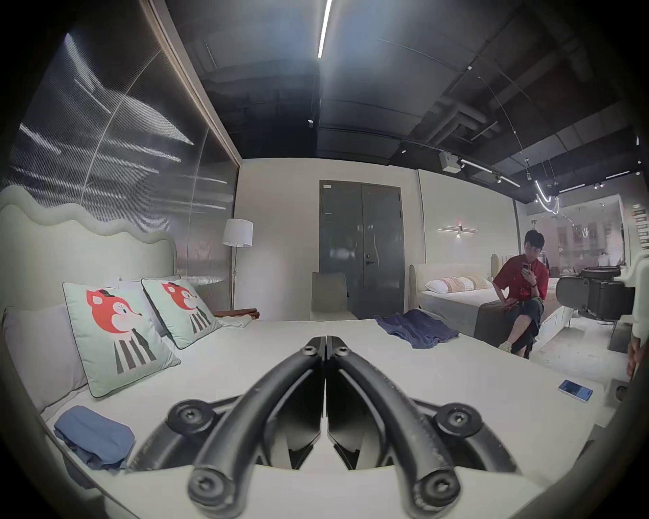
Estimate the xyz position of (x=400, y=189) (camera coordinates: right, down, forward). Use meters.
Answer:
(1.382, -1.294, 3.188)

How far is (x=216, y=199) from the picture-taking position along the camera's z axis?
7.286ft

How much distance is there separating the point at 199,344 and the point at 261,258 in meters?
2.140

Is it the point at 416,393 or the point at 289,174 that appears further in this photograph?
the point at 289,174

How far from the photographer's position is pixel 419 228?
3.187 metres

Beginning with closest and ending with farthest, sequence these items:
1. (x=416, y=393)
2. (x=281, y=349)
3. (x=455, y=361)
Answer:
(x=416, y=393)
(x=455, y=361)
(x=281, y=349)

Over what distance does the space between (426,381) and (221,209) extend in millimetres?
2835

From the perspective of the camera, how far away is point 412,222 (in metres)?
3.178

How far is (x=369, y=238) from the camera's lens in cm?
307.4

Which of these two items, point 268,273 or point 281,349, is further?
point 268,273

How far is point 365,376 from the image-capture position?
0.071 metres

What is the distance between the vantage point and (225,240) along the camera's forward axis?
2.069m

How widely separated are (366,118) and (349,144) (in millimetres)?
657

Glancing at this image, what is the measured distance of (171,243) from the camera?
1.215 m

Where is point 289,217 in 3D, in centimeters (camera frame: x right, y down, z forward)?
(-55.6, -65.9, 292.7)

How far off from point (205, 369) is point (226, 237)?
179.3cm

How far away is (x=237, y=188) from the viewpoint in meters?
2.848

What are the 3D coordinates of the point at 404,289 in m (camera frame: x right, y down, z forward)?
(1.370, 0.507, 3.114)

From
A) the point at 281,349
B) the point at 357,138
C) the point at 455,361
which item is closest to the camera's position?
the point at 455,361

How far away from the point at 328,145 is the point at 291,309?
8.634 feet

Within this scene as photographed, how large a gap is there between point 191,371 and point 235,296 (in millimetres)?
2368

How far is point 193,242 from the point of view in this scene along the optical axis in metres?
1.695

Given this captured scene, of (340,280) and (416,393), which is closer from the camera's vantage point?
(416,393)
